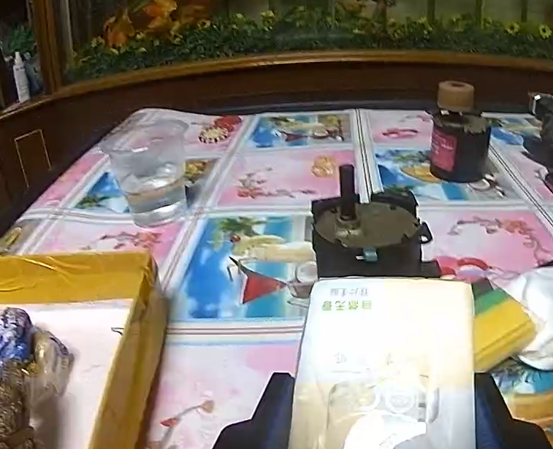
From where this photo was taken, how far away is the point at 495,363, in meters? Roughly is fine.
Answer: 0.19
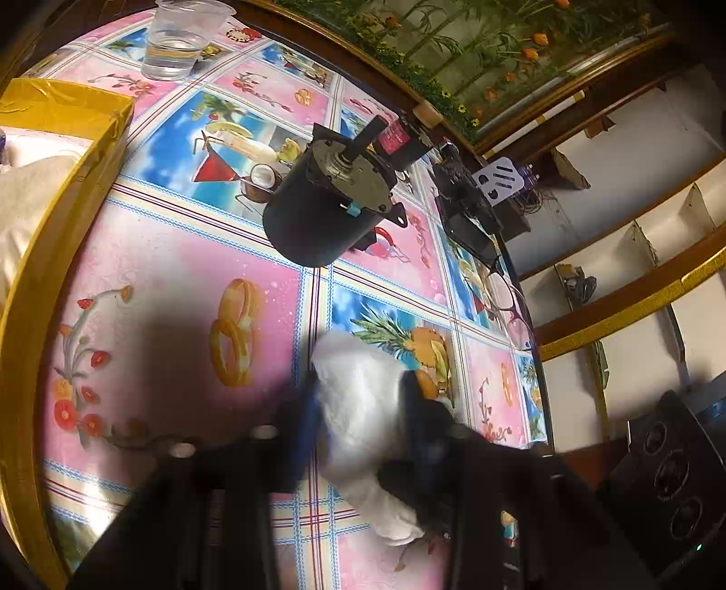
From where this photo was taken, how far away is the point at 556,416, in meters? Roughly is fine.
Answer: 1.10
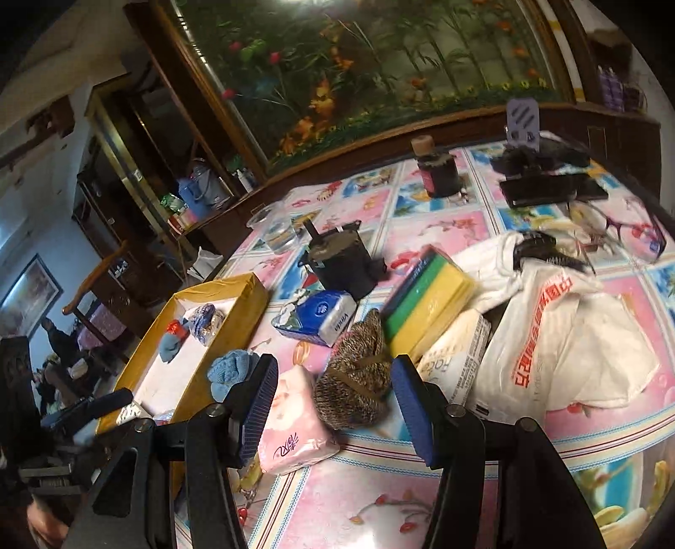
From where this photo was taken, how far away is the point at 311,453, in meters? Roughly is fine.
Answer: 0.14
